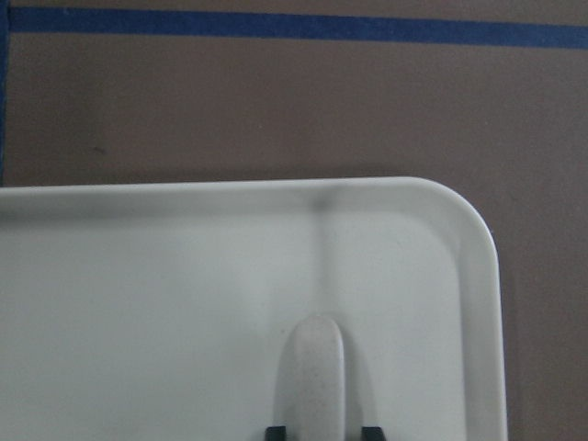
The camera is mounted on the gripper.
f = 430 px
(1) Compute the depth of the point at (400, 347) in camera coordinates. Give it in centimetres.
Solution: The point at (400, 347) has a depth from the camera of 16.2 cm.
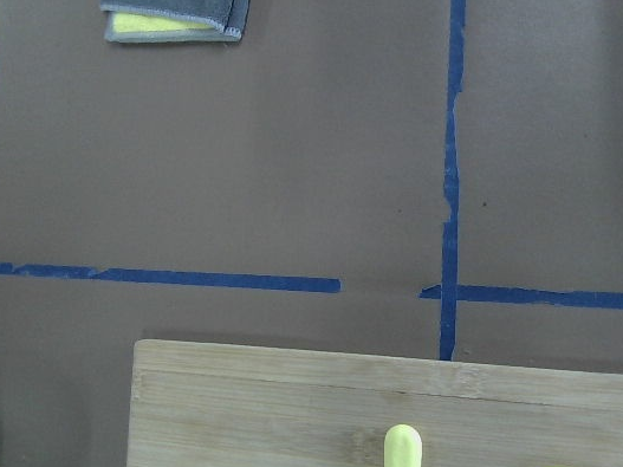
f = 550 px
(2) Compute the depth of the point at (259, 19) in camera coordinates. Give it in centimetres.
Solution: The point at (259, 19) has a depth from the camera of 40.7 cm.
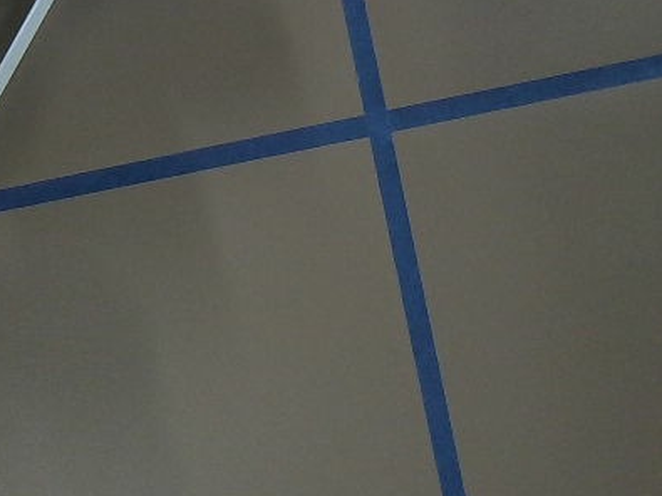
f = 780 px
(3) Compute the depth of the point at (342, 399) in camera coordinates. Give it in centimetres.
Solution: The point at (342, 399) has a depth from the camera of 34.9 cm.
